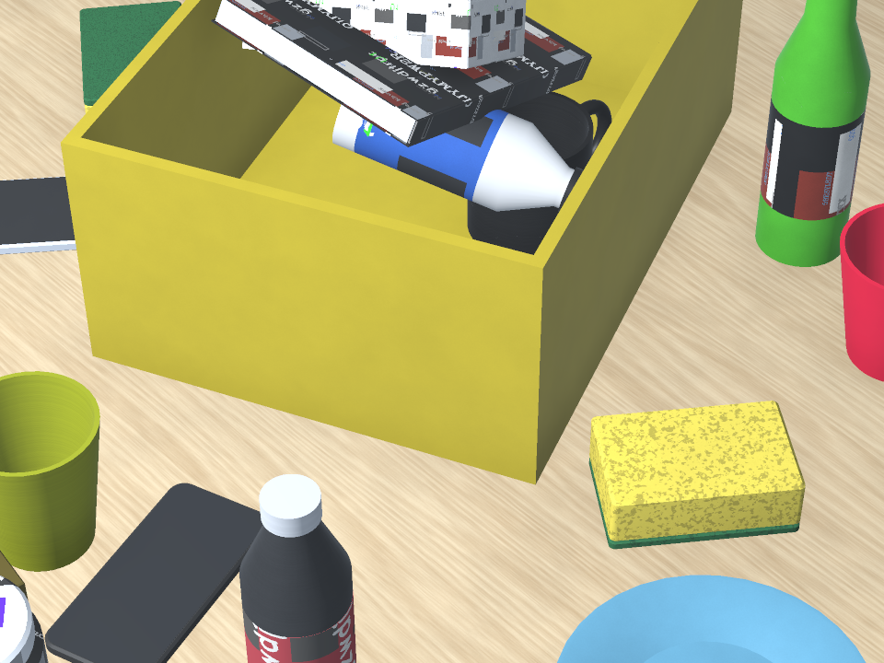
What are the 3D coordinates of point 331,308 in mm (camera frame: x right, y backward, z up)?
(-64, -1298, 13)

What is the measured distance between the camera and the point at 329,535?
1097 mm

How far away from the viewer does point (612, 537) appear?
1.281m

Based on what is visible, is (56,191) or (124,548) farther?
(56,191)

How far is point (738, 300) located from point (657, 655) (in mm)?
308

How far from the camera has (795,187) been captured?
1.431 m

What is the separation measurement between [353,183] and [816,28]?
347 mm

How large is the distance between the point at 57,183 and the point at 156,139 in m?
0.157

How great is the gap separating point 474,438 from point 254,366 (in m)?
0.145

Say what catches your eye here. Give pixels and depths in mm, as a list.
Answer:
- bottle (296, 581): 1086 mm
- book (391, 75): 1328 mm

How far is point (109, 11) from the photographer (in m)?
1.630

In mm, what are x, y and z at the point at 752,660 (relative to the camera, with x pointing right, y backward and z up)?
(171, -1222, -181)

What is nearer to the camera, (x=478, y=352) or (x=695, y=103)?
(x=478, y=352)

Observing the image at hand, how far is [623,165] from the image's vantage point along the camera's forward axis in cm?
132.9

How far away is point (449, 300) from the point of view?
1.256 meters

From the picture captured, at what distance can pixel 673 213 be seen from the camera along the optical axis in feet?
4.923

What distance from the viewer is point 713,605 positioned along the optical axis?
1.241 m

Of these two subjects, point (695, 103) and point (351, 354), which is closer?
point (351, 354)
